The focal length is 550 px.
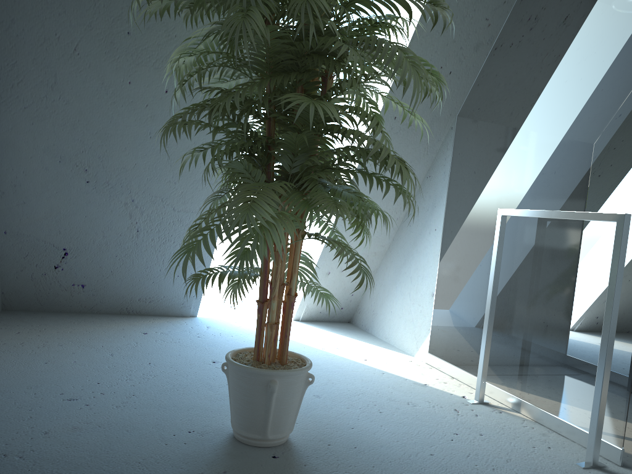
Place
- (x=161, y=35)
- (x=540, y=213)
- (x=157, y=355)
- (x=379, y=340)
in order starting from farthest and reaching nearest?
(x=379, y=340), (x=157, y=355), (x=161, y=35), (x=540, y=213)

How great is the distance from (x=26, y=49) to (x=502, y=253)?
2245 mm

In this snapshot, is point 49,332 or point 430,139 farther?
point 430,139

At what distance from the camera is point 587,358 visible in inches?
80.5

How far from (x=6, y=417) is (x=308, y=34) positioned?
1502mm

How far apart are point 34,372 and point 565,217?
84.3 inches

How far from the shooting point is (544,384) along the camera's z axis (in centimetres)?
223

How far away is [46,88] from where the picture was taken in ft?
7.84

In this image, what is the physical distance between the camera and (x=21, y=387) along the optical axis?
1997mm

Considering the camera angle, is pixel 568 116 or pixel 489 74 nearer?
pixel 568 116

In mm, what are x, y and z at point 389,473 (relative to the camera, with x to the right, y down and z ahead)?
(219, 706, 1637)

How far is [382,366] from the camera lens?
2854mm

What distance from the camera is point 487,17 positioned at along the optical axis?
2630 mm

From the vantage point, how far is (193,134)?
2.69 meters

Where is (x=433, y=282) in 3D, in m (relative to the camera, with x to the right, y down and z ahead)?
(0.65, 0.25, 3.03)

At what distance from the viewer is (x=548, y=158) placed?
232 centimetres

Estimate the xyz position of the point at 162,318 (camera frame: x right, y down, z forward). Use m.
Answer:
(-0.96, 0.51, 3.42)

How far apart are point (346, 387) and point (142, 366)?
0.90 metres

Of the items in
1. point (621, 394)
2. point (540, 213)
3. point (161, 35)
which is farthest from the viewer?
point (161, 35)

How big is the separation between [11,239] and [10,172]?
43 centimetres

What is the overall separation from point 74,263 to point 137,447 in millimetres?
1720

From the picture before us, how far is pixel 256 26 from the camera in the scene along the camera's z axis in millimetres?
1348
